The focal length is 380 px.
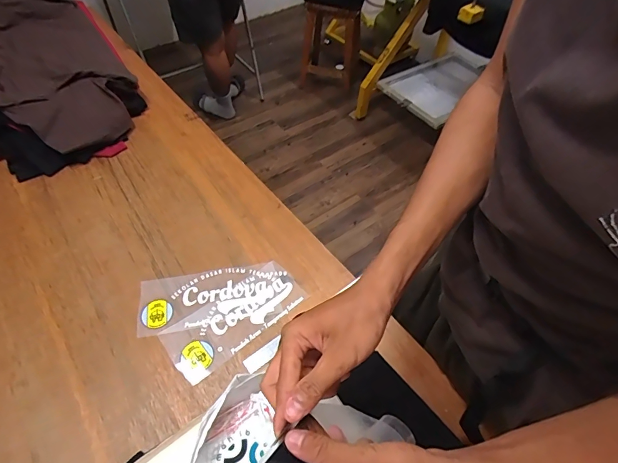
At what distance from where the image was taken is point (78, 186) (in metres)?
0.848

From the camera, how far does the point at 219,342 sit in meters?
0.650

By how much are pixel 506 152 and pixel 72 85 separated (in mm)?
943

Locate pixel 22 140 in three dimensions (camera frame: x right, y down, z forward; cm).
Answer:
(-63.3, -20.3, 85.7)

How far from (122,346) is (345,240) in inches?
48.14

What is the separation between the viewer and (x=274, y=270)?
0.738m

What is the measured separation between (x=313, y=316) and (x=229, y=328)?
0.383 meters

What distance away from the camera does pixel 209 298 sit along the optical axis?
699mm

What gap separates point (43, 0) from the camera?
1.093 metres

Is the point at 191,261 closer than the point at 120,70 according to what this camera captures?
Yes

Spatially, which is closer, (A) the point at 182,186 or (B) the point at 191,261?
(B) the point at 191,261

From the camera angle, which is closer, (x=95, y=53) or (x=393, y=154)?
(x=95, y=53)

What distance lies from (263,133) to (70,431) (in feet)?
6.054

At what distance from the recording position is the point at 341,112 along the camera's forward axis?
2378 millimetres

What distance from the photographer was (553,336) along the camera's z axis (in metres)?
0.355

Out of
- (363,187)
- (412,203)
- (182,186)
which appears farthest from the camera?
(363,187)

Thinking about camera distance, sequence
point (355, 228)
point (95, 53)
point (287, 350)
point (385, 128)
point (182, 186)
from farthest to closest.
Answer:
point (385, 128) → point (355, 228) → point (95, 53) → point (182, 186) → point (287, 350)

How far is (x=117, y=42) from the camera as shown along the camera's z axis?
47.45 inches

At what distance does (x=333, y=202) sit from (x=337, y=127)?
590 millimetres

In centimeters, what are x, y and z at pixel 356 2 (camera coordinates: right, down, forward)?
(27.4, -131.5, 217.2)

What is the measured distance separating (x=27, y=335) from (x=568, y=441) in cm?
75.8

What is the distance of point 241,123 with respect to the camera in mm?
2222

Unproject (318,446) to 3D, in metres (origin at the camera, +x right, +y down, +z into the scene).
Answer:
(0.007, 0.160, 0.282)
